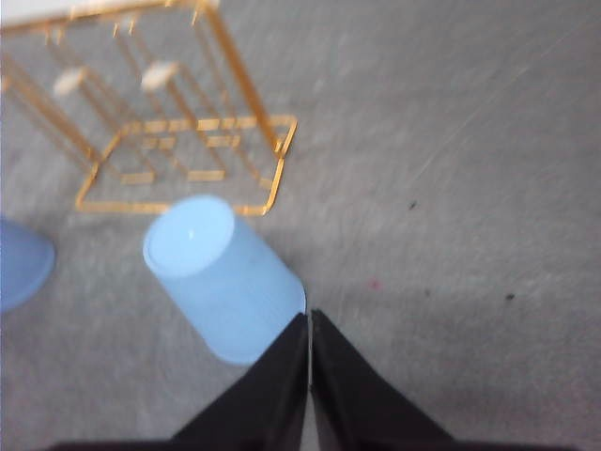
How far from the camera would you say the point at <487, 32> is (centimetres)? Round it.
About 46 cm
Determine whether the point at <166, 367> or the point at <290, 170> is closer to the camera.
The point at <166, 367>
What distance separates the point at <326, 421> from the camera (centimetres)? Round it.
About 9 cm
Work out whether the point at <223, 152> or the point at <579, 161> is the more distant one.
The point at <223, 152>
What depth does the camera see the point at <576, 81> at (centimetres)? Round it.
About 38 cm
